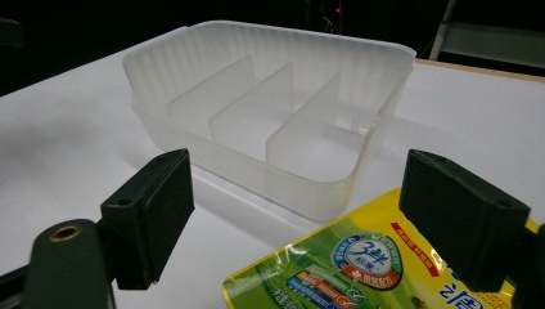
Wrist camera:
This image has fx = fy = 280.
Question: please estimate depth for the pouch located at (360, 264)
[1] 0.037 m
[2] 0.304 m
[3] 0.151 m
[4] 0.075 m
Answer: [3]

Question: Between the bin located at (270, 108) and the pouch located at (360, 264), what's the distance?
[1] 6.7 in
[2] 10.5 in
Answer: [1]

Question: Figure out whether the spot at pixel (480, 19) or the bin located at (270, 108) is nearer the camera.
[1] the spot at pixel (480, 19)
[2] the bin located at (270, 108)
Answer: [2]

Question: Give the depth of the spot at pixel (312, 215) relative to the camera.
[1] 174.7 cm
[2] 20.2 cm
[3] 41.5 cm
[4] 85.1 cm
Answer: [2]

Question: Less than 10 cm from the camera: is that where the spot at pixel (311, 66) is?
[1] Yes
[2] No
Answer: [2]

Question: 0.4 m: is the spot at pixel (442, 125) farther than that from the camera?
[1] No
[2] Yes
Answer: [1]

